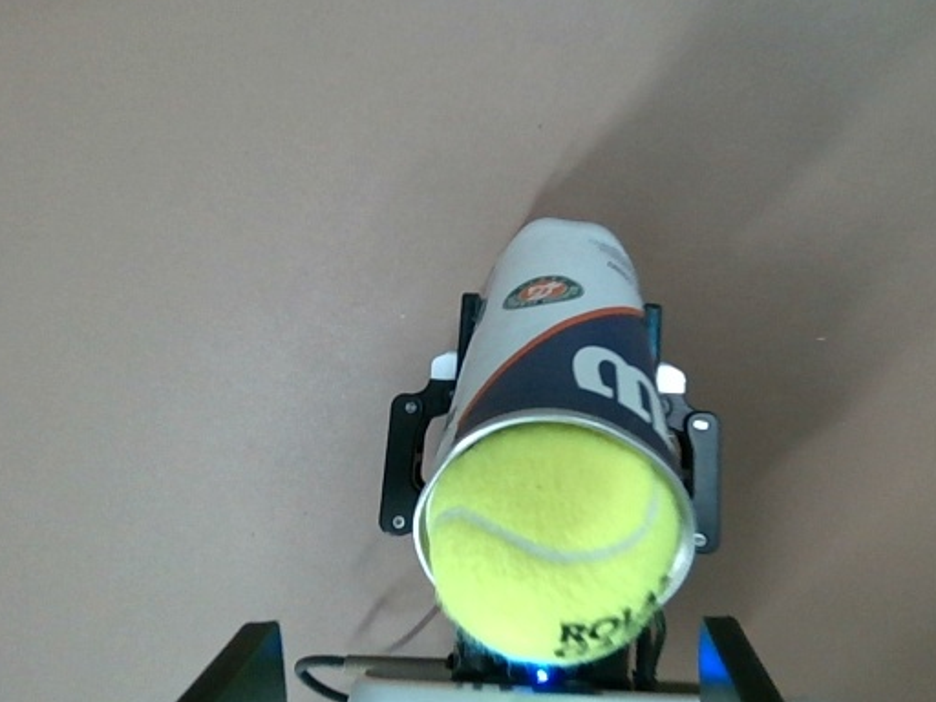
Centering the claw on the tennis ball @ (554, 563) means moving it 0.014 metres to the right and 0.014 metres up.
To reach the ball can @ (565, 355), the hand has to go right.
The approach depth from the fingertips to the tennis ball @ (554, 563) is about 0.006 metres.
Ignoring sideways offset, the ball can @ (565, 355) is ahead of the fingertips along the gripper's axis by 0.043 metres.
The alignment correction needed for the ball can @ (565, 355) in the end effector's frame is 0.019 metres to the right and 0.060 metres up.
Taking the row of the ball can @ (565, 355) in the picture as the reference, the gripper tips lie below it.
